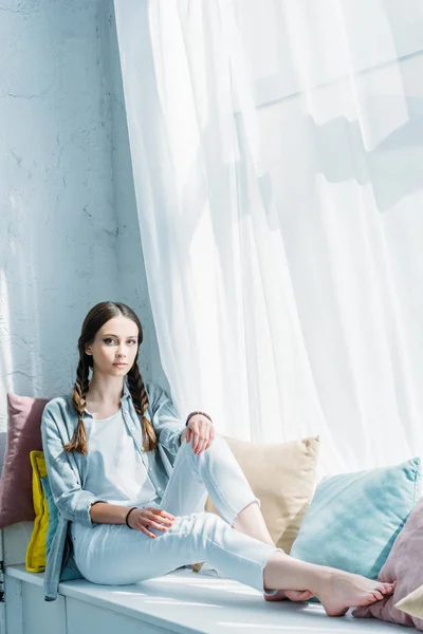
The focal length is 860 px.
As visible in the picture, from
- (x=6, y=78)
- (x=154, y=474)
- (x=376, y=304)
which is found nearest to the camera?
(x=376, y=304)

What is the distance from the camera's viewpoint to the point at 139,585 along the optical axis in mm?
2441

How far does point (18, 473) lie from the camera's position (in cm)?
297

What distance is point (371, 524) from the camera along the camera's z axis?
210 centimetres

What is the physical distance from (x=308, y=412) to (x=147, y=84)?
141cm

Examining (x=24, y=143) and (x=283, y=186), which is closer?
(x=283, y=186)

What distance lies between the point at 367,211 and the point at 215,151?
748mm

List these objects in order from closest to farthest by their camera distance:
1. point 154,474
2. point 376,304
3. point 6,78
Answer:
point 376,304 < point 154,474 < point 6,78

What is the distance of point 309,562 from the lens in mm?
2180

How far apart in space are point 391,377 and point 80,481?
1.03 metres

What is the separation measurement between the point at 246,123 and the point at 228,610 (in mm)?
1457

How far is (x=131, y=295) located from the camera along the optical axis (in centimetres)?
347

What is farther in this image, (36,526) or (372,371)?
(36,526)

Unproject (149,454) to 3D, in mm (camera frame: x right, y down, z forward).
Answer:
(-201, 448, 2801)

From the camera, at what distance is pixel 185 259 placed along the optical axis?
119 inches

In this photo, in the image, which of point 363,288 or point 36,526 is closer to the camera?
point 363,288

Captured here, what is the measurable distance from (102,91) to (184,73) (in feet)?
1.84

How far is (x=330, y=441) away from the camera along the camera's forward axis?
249 centimetres

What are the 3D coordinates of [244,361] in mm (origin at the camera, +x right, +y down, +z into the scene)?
(110, 148, 2852)

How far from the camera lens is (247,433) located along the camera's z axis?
9.34 ft

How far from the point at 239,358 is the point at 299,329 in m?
0.35

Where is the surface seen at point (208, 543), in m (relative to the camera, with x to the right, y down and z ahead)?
(-0.01, 0.58, 2.21)

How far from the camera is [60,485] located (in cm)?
262
